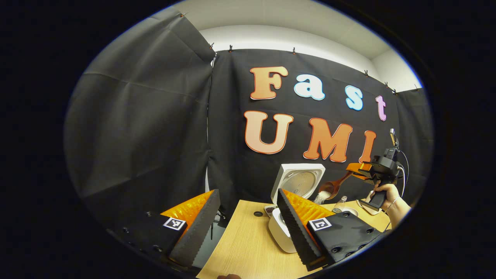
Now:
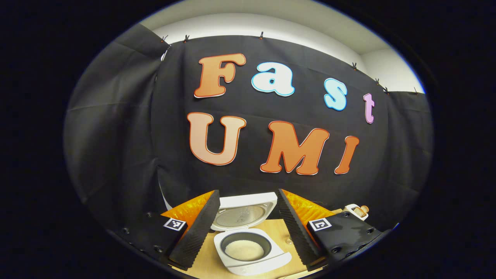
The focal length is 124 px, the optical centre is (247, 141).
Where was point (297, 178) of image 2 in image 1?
[331, 165]
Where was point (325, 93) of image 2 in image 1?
[346, 97]
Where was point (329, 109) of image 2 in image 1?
[350, 109]
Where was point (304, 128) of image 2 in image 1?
[334, 123]
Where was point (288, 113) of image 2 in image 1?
[321, 112]
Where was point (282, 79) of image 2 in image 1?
[315, 87]
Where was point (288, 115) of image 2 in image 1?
[322, 114]
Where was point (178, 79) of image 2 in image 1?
[231, 83]
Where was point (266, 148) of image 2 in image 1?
[308, 138]
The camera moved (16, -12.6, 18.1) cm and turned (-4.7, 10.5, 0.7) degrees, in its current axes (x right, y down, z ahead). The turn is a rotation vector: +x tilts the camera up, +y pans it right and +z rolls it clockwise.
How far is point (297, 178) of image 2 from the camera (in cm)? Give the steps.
Same point in image 1: (331, 165)
Lens distortion: too large to triangulate
Depth by eye: about 65.1 cm
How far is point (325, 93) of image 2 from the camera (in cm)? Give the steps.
Same point in image 1: (346, 97)
Lens distortion: too large to triangulate
Depth by eye: about 57.3 cm
